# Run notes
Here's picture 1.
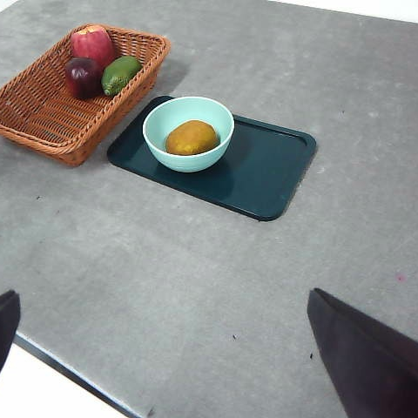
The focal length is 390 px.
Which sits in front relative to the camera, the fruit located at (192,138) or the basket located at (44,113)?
The fruit
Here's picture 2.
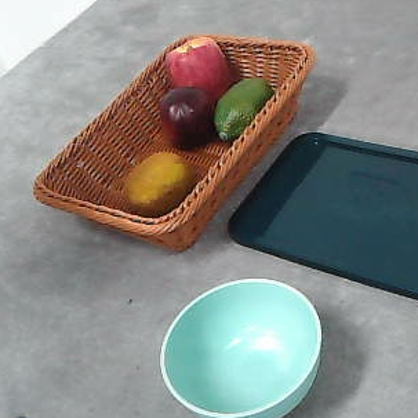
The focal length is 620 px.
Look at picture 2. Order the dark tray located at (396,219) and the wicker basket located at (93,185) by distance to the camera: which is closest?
The dark tray
